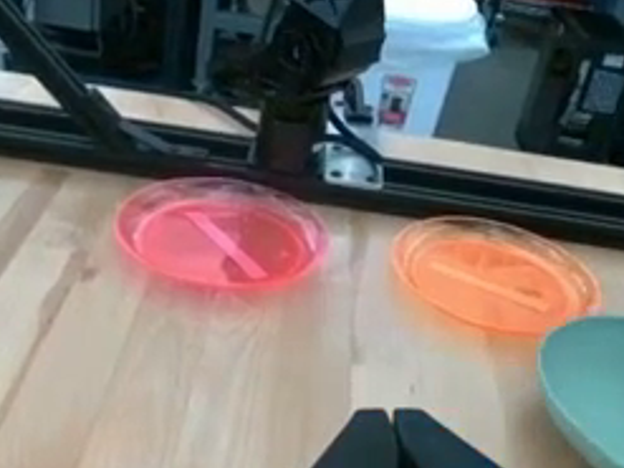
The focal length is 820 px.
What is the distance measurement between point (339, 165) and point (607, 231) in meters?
0.233

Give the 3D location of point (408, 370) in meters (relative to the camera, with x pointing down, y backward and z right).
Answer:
(0.087, -0.513, 0.061)

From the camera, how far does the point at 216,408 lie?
17.98 inches

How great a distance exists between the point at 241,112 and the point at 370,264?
0.902 ft

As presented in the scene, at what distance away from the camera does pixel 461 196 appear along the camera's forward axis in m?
0.705

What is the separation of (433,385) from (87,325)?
0.218 metres

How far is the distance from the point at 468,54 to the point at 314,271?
6.587ft

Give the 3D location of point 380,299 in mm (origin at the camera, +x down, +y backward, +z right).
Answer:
(47, -580, 48)

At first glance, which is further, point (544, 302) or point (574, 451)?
point (544, 302)

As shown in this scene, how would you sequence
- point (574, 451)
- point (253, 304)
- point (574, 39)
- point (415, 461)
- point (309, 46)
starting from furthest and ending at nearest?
point (574, 39), point (309, 46), point (253, 304), point (574, 451), point (415, 461)

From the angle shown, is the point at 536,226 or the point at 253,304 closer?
the point at 253,304

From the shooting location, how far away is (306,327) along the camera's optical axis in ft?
1.759

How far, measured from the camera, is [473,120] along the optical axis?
10.680 feet

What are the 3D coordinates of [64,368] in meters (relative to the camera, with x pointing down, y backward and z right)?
(0.077, -0.466, -0.143)

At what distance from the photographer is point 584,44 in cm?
297.7

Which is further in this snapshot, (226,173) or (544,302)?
(226,173)

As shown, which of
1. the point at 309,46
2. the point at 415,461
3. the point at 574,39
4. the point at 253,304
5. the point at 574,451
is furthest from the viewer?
the point at 574,39

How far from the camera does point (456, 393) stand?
500 mm

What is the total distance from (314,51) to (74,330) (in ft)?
0.899

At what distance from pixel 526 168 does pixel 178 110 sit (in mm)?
345

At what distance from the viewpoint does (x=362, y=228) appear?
0.666 m

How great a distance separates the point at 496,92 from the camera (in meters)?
3.586

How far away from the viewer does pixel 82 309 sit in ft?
1.695
